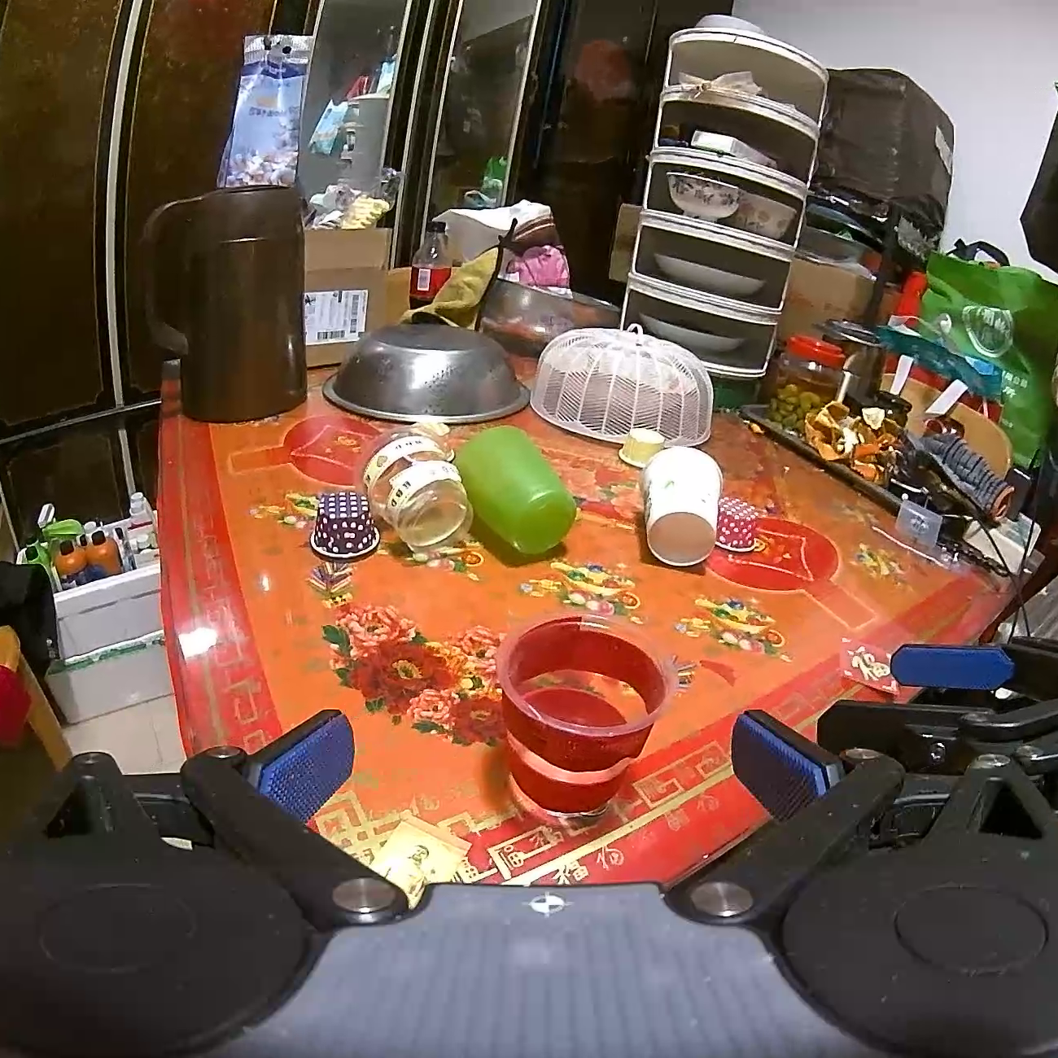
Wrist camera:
- Tell me which is wider in reality: the brown jug or the green cup at pixel <515, 491>.
- the brown jug
- Is the steel colander farther from the camera or closer to it than the white paper cup at pixel <680, 505>?
- farther
- Would a finger opening of 2 centimetres be wide enough for the white paper cup at pixel <680, 505>? True or false?
- false
- In the picture, would the green cup at pixel <515, 491> be moved right or left to get to the white paper cup at pixel <680, 505>?
- right
- What is the depth of the green cup at pixel <515, 491> relative to the steel colander, as seen from the camera: closer or farther?
- closer
